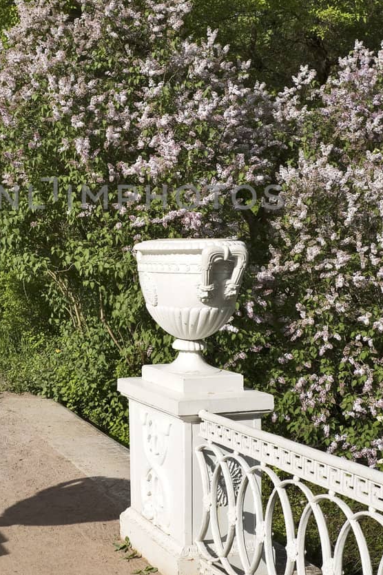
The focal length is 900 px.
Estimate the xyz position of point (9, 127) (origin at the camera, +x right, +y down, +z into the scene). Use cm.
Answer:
(-163, -143, 785)

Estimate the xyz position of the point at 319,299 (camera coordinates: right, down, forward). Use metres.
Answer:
(1.04, 0.09, 7.42)

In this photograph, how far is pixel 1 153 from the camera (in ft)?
26.8

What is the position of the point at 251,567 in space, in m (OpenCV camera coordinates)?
(0.24, 1.12, 3.79)

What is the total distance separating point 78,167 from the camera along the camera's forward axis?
7682 mm

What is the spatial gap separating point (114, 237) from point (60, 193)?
644 millimetres

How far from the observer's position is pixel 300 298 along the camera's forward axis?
25.0ft

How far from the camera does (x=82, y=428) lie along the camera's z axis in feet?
24.6

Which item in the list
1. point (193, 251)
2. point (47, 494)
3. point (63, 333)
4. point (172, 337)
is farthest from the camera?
point (63, 333)

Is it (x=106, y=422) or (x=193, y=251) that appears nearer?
(x=193, y=251)

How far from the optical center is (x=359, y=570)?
612 centimetres

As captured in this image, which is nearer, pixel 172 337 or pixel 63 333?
pixel 172 337

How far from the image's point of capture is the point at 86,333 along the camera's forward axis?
8800mm

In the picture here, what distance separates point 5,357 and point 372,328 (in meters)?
4.22

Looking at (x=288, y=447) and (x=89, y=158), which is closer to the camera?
(x=288, y=447)

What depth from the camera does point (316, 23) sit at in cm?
1562

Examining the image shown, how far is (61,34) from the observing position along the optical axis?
846 cm

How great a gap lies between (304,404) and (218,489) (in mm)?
3502

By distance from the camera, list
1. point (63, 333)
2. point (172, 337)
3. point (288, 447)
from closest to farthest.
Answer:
point (288, 447), point (172, 337), point (63, 333)

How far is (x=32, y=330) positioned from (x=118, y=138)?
11.5 feet

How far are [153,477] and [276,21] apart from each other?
12.5m

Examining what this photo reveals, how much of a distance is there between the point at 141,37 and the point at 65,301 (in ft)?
9.05

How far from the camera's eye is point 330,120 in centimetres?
858
